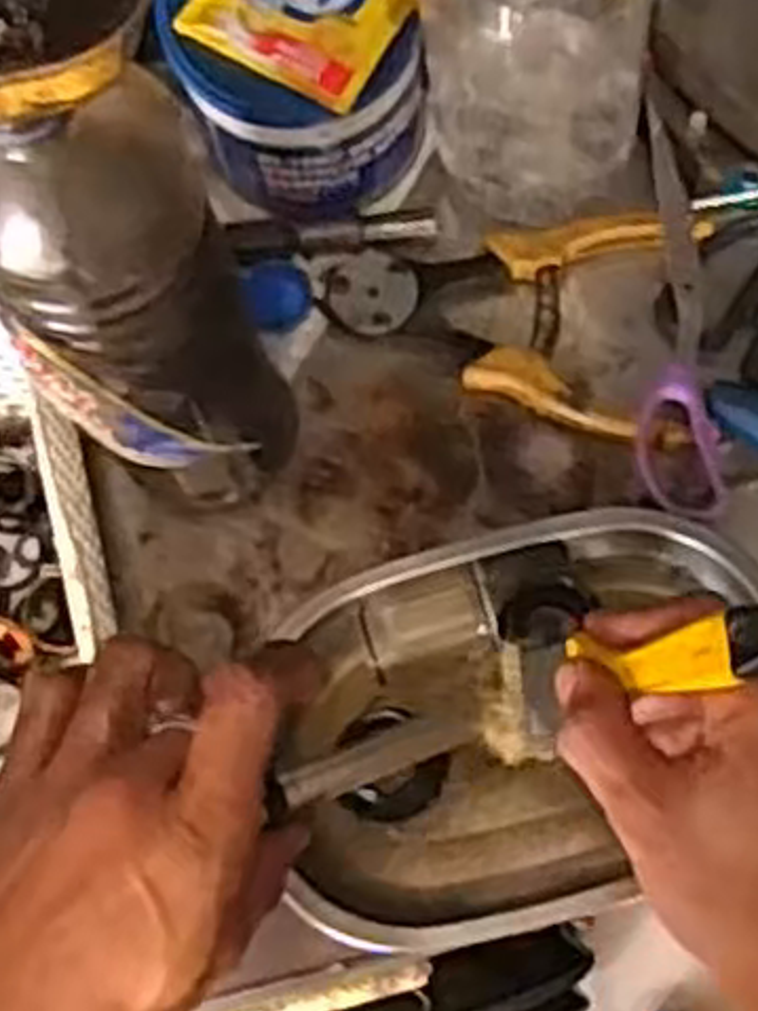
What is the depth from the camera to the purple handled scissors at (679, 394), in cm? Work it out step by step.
Opposite edges: (650, 79), (684, 511)
True span across the line of sight ≈ 18.7 cm
Apparent span = √((684 - 650)² + (511 - 79)²) = 433 px
Focal length ≈ 1470 px
Depth = focal length · true span / apparent span = 1470 · 18.7 / 433 = 63.5 cm
